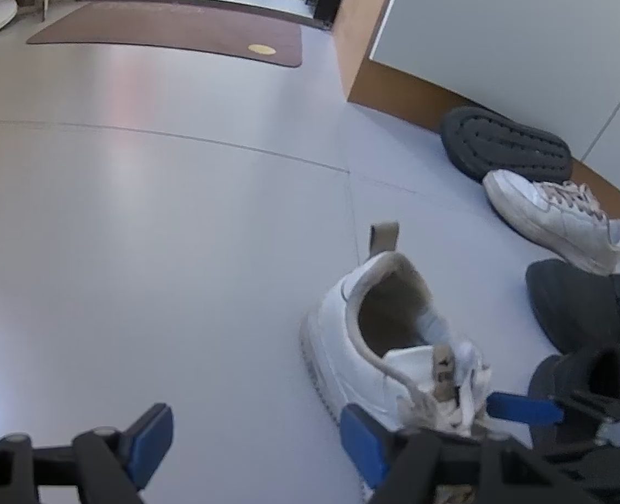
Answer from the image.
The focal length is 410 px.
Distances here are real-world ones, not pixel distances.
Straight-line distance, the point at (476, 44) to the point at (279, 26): 20.6 in.
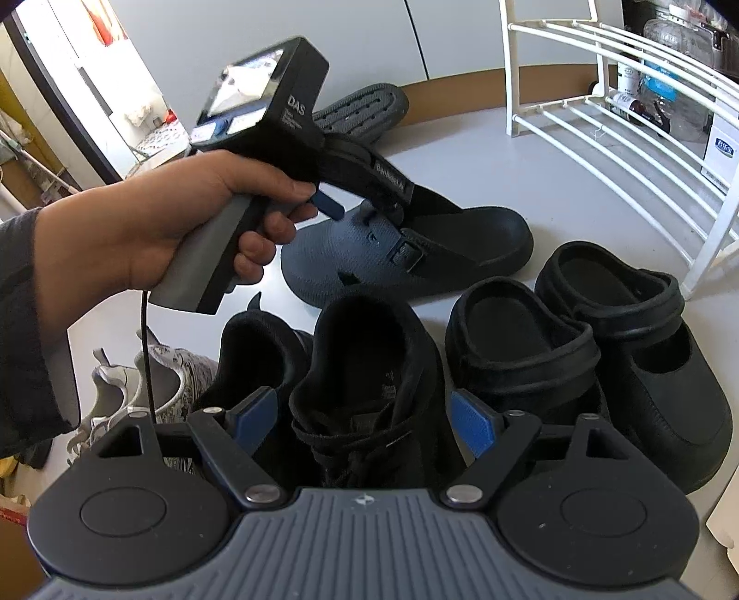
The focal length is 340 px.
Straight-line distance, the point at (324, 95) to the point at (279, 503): 26.2 in.
